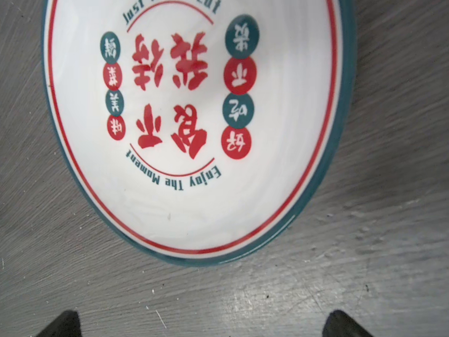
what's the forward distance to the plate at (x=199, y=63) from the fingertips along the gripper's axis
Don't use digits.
Eighty-nine millimetres.
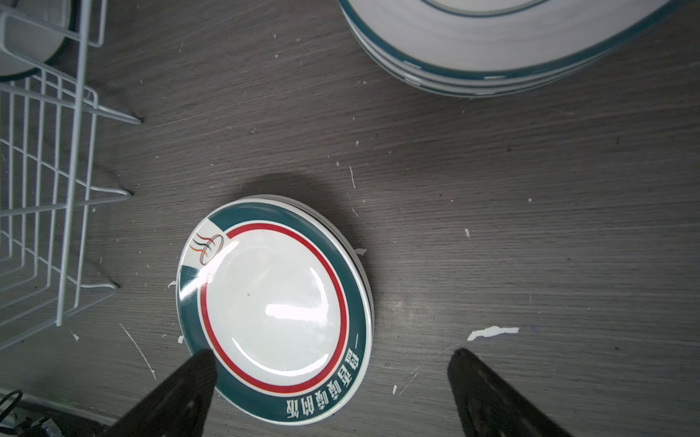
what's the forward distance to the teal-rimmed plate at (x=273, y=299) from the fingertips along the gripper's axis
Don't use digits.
Ninety-one millimetres.
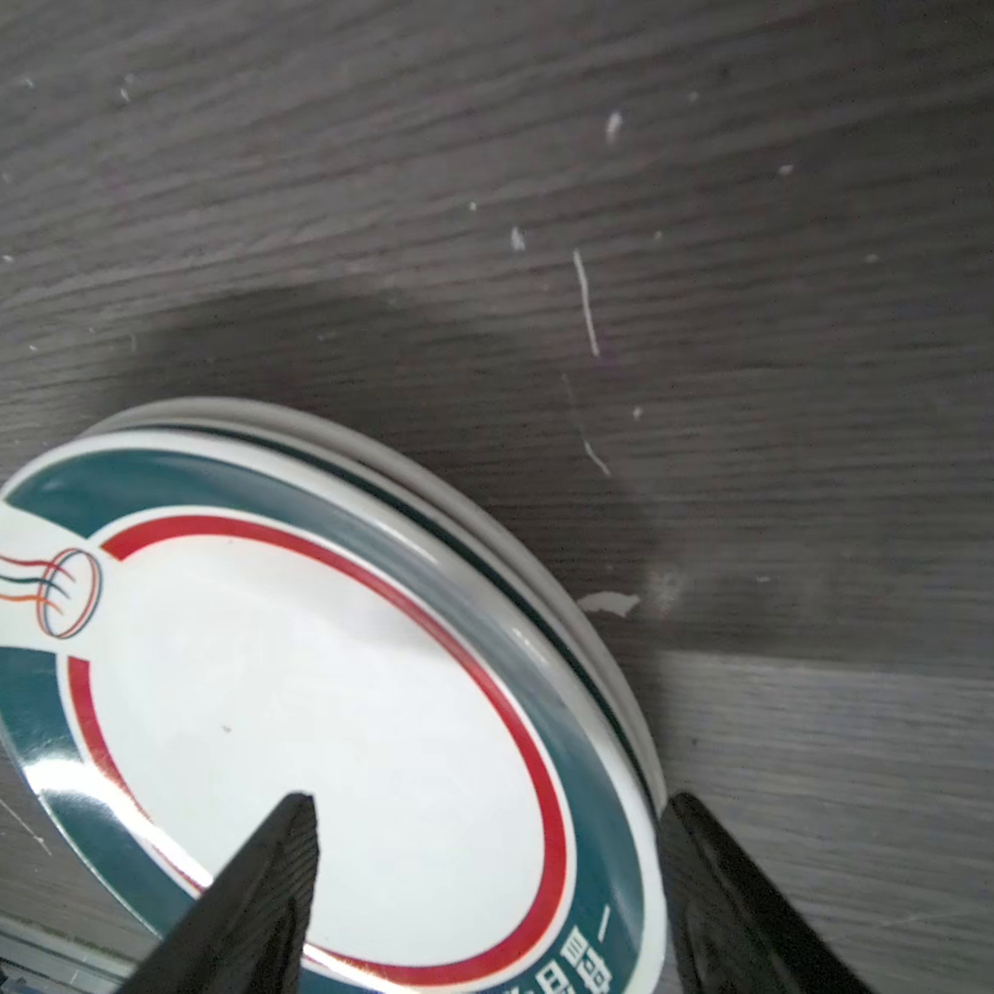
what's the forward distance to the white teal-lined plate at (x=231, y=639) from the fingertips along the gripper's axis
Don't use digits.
Thirty-nine millimetres.
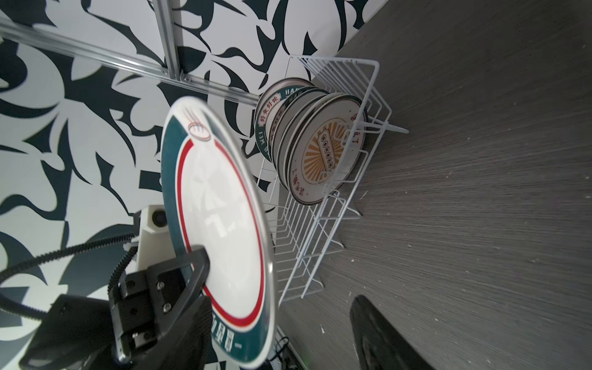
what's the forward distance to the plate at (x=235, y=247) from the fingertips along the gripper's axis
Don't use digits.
Fifty-one millimetres.
